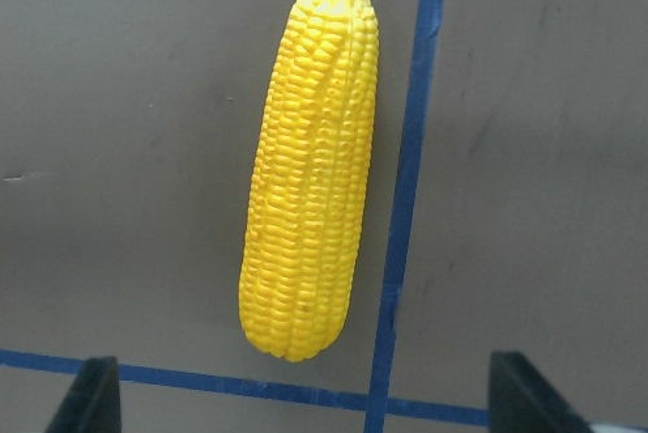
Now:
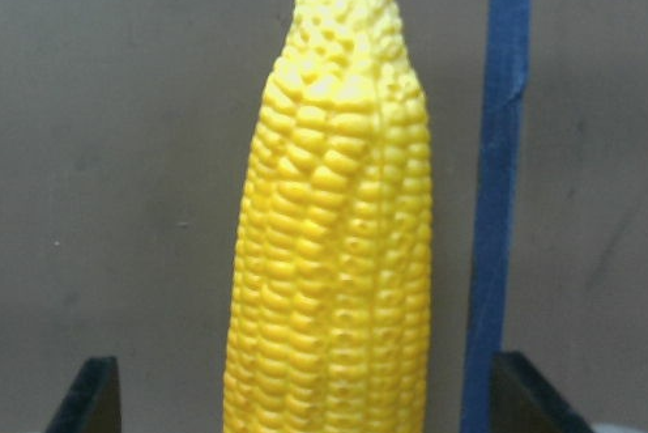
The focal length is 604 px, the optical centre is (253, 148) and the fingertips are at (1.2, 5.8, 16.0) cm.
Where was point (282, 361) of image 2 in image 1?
[288, 156]
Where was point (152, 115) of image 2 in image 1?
[219, 29]
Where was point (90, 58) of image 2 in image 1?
out of view
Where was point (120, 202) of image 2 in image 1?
[194, 81]
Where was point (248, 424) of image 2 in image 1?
[265, 197]
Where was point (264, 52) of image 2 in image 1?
out of view
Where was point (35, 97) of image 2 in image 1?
[149, 13]
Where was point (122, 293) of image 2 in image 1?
[187, 140]
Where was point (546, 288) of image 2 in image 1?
[445, 152]
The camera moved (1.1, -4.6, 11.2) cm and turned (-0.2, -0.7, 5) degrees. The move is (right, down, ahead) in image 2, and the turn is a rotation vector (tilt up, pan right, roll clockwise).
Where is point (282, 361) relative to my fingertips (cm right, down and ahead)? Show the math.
Match in image 1: (288, 156)
Lens distortion: small
With the camera's turn undone = (288, 156) rotated by (0.2, 0.7, -5) degrees = (296, 150)
Shift in y = 150 - 361 = -211 px
Pixels from centre = 150 - 148 = 2 px
Depth = (focal length · move down - pixels from centre · move ahead) / shift = (604 · (-4.6) - 2 · 11.2) / (-211) = (-2778.4 - 22.4) / (-211) = -2800.8 / (-211) = 13.3 cm
Right of the camera = (x - centre x) · depth / focal length = (282 - 253) · 13.3 / 604 = 0.6 cm
Down from the camera = (y - centre y) · depth / focal length = (361 - 148) · 13.3 / 604 = 4.7 cm
From the fingertips = (right, down, depth) - fingertips = (0.6, 4.7, 13.3) - (1.2, 5.8, 16.0) = (-0.6, -1.1, -2.7) cm
Would the fingertips close on that exact spot? maybe
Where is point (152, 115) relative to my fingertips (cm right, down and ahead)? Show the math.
Match in image 1: (219, 29)
Lens distortion: small
With the camera's turn undone = (219, 29) rotated by (0.2, 0.7, -5) degrees = (216, 30)
Shift in y = 30 - 115 = -85 px
Pixels from centre = 30 - 148 = -118 px
Depth = (focal length · move down - pixels from centre · move ahead) / shift = (604 · (-4.6) - (-118) · 11.2) / (-85) = (-2778.4 - (-1321.6)) / (-85) = -1456.8 / (-85) = 17.1 cm
Right of the camera = (x - centre x) · depth / focal length = (152 - 253) · 17.1 / 604 = -2.9 cm
Down from the camera = (y - centre y) · depth / focal length = (115 - 148) · 17.1 / 604 = -0.9 cm
From the fingertips = (right, down, depth) - fingertips = (-2.9, -0.9, 17.1) - (1.2, 5.8, 16.0) = (-4.1, -6.7, 1.1) cm
Would the fingertips close on that exact spot? no
